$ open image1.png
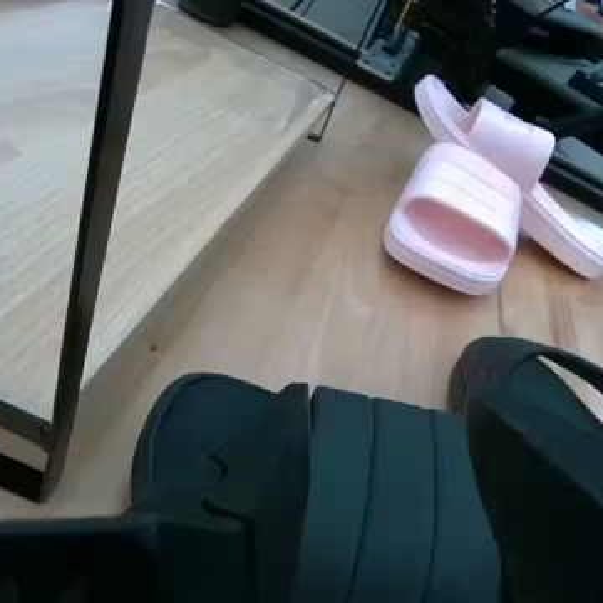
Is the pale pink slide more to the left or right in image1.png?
right
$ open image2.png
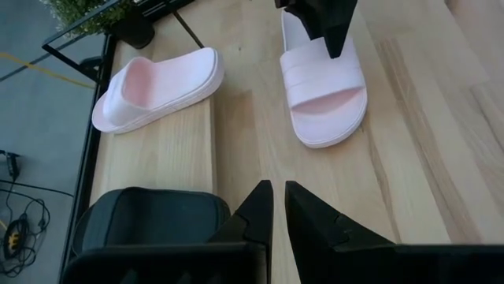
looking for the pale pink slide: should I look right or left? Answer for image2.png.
left
